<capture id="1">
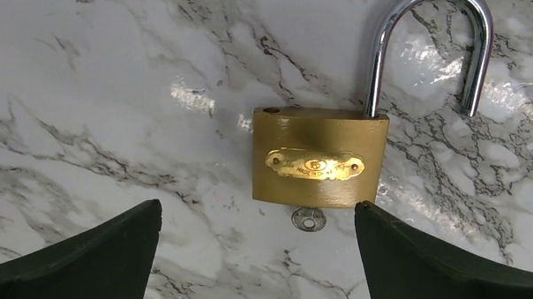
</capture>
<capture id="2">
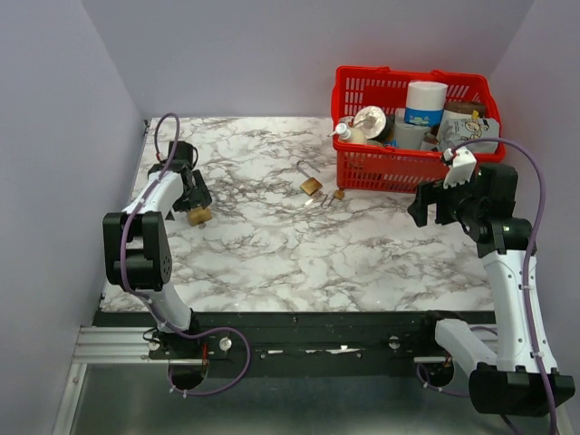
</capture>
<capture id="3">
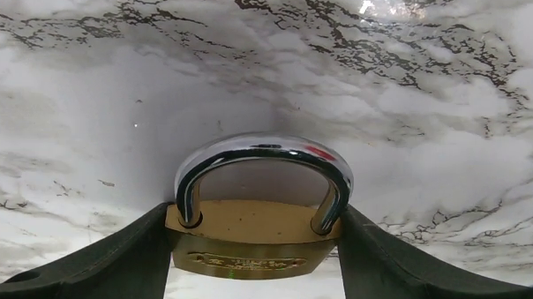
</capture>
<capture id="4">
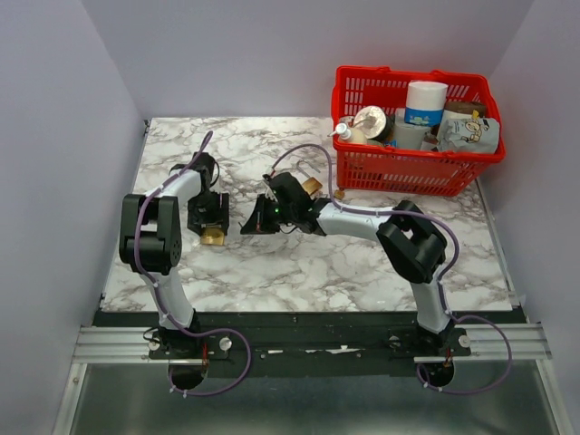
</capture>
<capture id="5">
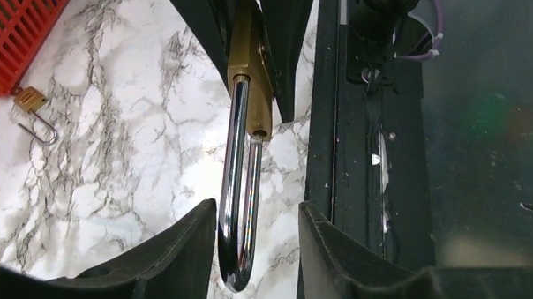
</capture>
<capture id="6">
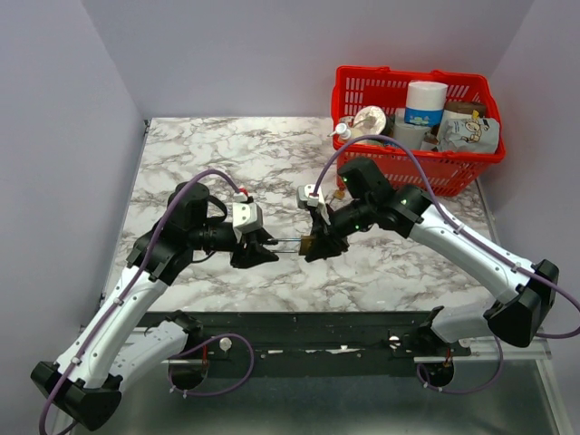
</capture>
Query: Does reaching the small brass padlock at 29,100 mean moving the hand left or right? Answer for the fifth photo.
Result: Left.
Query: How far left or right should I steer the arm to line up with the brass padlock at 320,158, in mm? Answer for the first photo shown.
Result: 31 mm right.
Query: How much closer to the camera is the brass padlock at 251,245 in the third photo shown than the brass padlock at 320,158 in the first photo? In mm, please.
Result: 48 mm.
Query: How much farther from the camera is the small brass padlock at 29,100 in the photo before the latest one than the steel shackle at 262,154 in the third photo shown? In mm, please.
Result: 344 mm.
